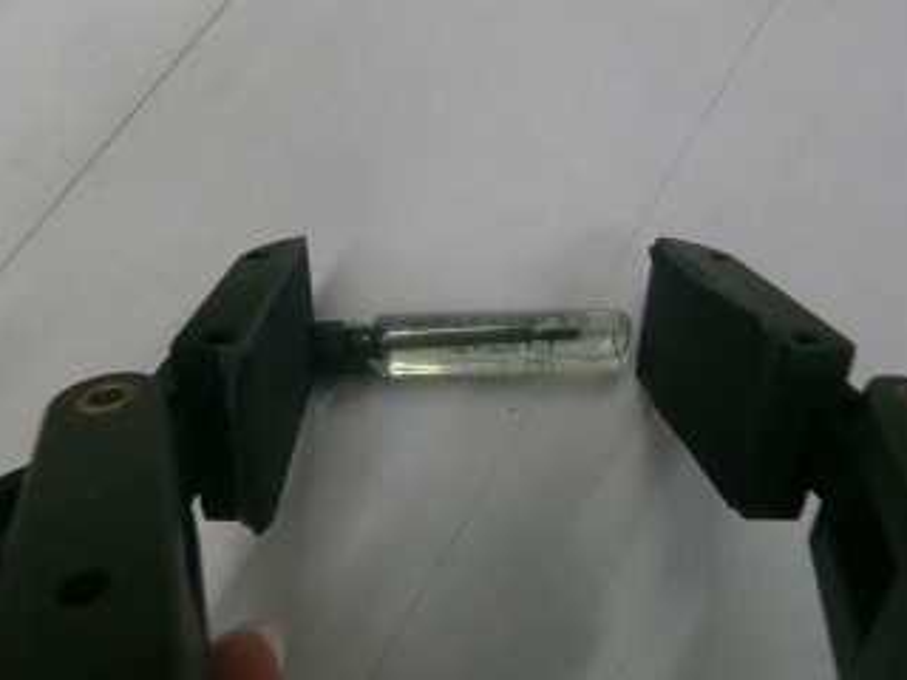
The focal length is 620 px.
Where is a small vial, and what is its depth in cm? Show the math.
Location: (551, 341)
Opposite edges: (472, 314), (473, 373)
Apparent size = √((473 - 472)² + (373 - 314)²) = 59 px
Physical size ≈ 1.0 cm
Distance from the camera = focal length × physical size / apparent size = 620 × 1.0 / 59 = 10.5 cm
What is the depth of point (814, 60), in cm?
12.3
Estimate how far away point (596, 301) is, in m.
0.110
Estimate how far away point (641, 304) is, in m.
0.110
